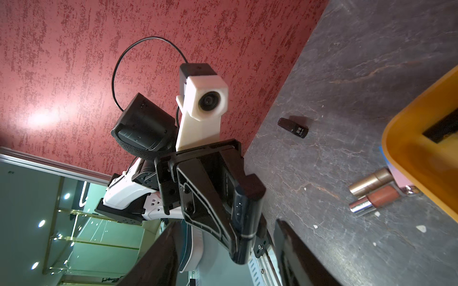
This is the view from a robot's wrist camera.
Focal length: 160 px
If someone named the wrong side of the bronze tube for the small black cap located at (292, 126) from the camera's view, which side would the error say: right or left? right
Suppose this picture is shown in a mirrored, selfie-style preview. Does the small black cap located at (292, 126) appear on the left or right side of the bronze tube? right
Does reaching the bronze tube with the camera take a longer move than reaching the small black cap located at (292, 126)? no
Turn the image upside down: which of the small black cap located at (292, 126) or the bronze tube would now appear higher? the bronze tube
